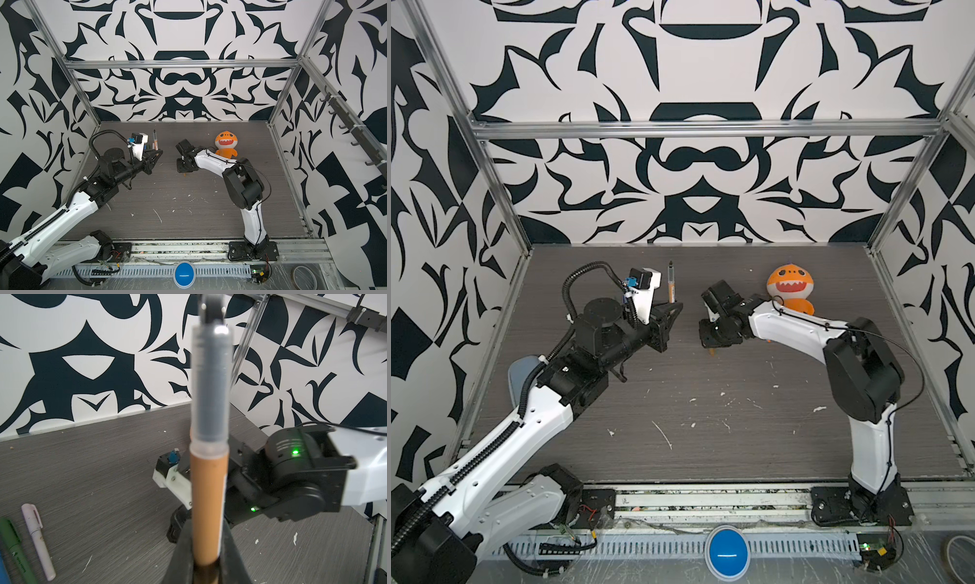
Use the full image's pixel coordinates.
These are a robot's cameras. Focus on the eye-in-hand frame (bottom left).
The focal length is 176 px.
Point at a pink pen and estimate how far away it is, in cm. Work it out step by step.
Pixel: (37, 539)
Edge pixels: (27, 503), (52, 580)
Size in pixels = √((52 - 27)² + (580 - 503)²) = 81 px
Physical size ≈ 13.5 cm
Distance from the camera = focal length · physical size / size in pixels = 176 · 13.5 / 81 = 29.3 cm
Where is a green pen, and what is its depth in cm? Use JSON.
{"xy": [18, 552], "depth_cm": 27.4}
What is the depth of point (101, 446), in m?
0.470
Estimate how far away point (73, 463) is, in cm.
41.3
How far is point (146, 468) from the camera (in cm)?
46.2
